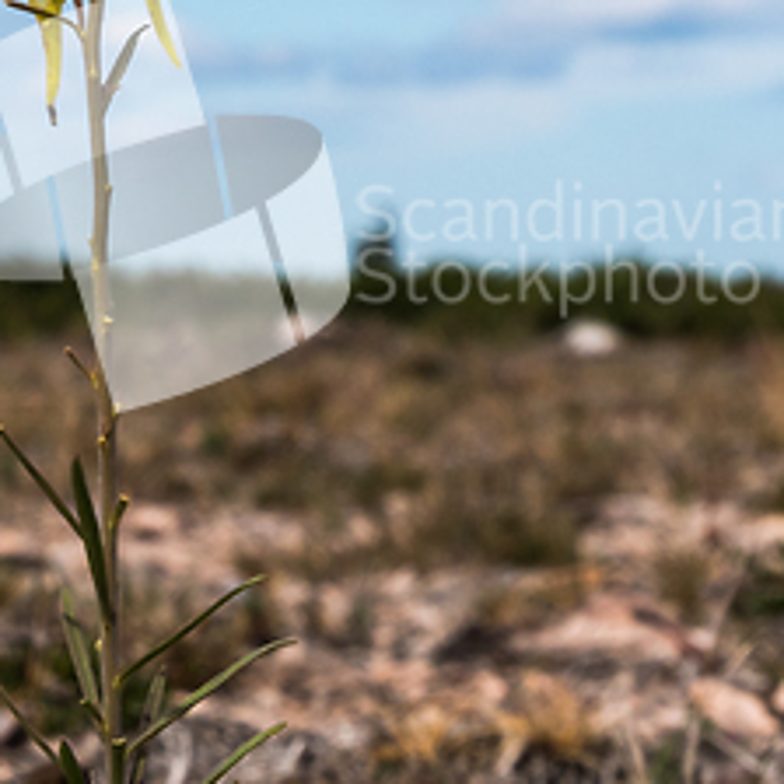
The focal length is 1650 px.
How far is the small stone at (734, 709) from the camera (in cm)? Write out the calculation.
Edges: (689, 690), (779, 729)
Physical span ≈ 22.7 cm
Apparent span = √((779 − 689)² + (729 − 690)²) = 98 px
Distance from the camera = focal length × physical span ÷ apparent span = 1650 × 22.7 ÷ 98 = 382.2 cm
